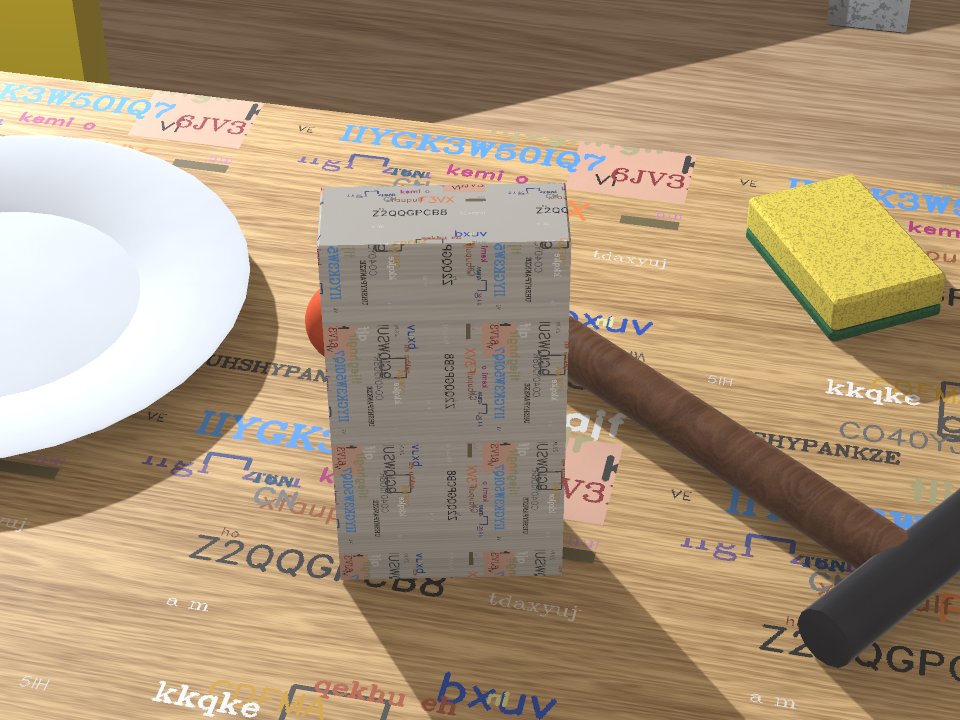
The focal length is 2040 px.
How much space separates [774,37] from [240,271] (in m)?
2.032

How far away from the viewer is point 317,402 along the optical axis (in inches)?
36.90

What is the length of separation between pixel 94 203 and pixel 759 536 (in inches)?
15.48

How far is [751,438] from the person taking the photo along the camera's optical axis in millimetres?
879

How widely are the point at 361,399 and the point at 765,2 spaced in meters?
2.305

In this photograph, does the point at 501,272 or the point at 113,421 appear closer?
the point at 501,272

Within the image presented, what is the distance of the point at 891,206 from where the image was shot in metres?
1.052

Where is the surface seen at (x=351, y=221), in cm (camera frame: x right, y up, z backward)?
(-4.7, 5.1, -75.1)

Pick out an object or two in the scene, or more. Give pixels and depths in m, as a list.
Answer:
- hammer (791, 496): 0.857 m

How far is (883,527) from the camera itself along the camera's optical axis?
83.7 centimetres

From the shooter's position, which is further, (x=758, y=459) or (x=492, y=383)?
(x=758, y=459)

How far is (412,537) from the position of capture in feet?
2.739

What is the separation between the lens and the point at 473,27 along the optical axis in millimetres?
2931

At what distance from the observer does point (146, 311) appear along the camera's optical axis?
0.980 m

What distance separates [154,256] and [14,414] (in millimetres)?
130

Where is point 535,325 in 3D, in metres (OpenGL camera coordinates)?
(0.021, 0.013, -0.765)

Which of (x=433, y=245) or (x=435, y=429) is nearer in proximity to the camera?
(x=433, y=245)

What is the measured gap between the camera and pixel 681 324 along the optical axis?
3.212 feet
